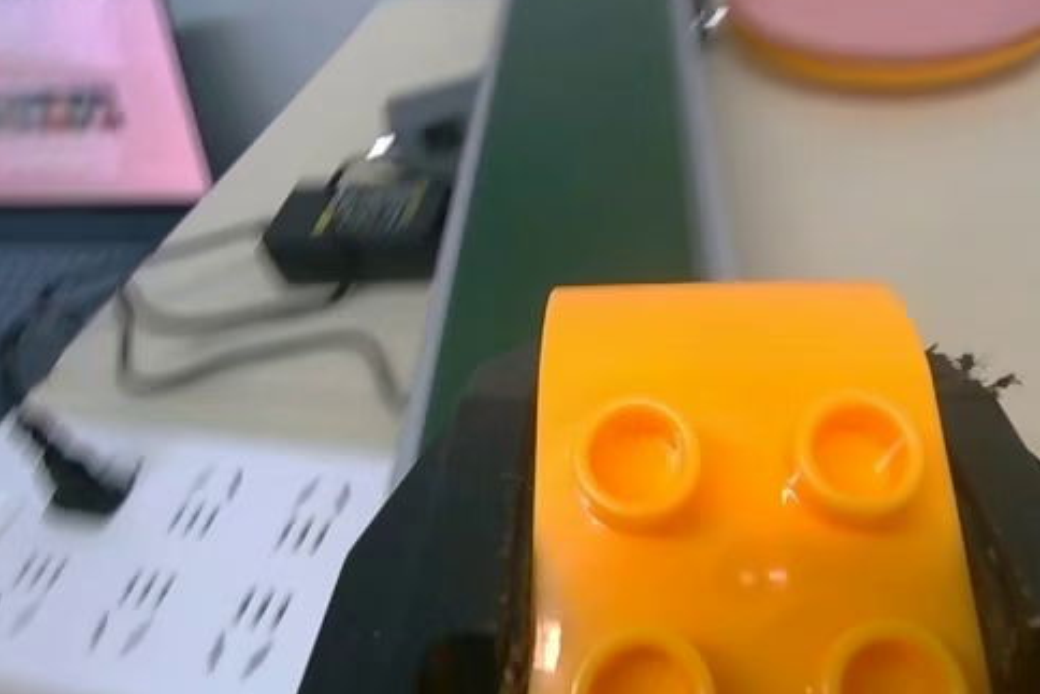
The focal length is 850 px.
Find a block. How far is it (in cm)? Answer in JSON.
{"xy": [757, 628], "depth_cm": 6.4}
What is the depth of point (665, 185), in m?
0.313
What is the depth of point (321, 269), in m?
0.403
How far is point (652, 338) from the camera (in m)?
0.078
